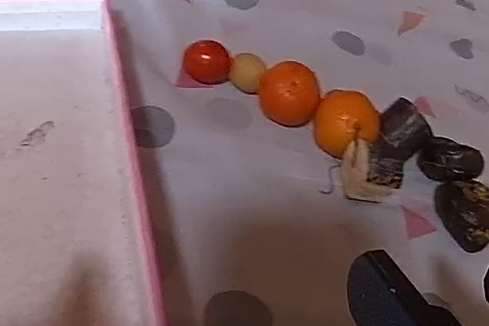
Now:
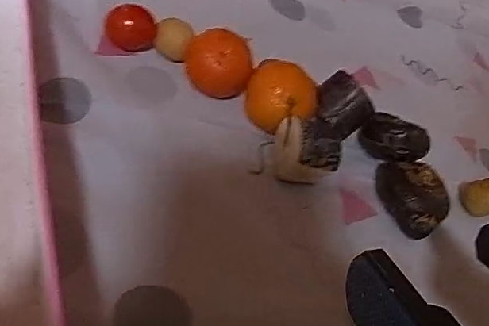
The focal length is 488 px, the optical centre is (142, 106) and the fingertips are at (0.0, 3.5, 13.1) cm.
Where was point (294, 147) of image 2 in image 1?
[361, 166]
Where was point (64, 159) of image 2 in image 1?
[153, 179]
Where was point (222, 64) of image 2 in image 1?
[294, 94]
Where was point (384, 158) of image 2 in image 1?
[442, 179]
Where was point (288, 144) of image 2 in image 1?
[355, 165]
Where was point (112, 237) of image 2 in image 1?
[199, 249]
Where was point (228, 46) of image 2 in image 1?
[298, 77]
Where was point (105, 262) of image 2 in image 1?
[193, 271]
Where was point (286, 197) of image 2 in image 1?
[354, 214]
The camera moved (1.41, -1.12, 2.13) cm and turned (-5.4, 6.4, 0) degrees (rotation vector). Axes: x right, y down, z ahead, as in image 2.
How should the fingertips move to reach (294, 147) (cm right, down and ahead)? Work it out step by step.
In image 1: (361, 166)
Lens distortion: too large to triangulate
Depth: about 22.9 cm
Right of the camera: about 7.4 cm
Down from the camera: about 2.0 cm
From the fingertips = (right, down, depth) - fingertips = (7.4, 2.0, 22.9) - (0.0, 3.5, 13.1) = (7.4, -1.5, 9.8) cm
Is that point where the fingertips would close? no
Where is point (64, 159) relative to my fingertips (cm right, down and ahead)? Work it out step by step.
In image 1: (153, 179)
Lens distortion: small
Corrected for the turn = (153, 179) rotated by (5.4, -6.4, 0) degrees = (98, 133)
Disparity in x = 98 - 64 = 34 px
Pixels from centre = 98 - 142 = -44 px
Depth = (focal length * move right - pixels from centre * move ahead) / disparity = (488 * 1.41 - (-44) * 2.13) / 34 = (688.08 - (-93.72)) / 34 = 781.8 / 34 = 23.0 cm
Right of the camera = (x - centre x) * depth / focal length = (64 - 142) * 23.0 / 488 = -3.7 cm
Down from the camera = (y - centre y) * depth / focal length = (159 - 106) * 23.0 / 488 = 2.5 cm
From the fingertips = (right, down, depth) - fingertips = (-3.7, 2.5, 23.0) - (0.0, 3.5, 13.1) = (-3.7, -1.0, 9.9) cm
Is that point where the fingertips would close? no
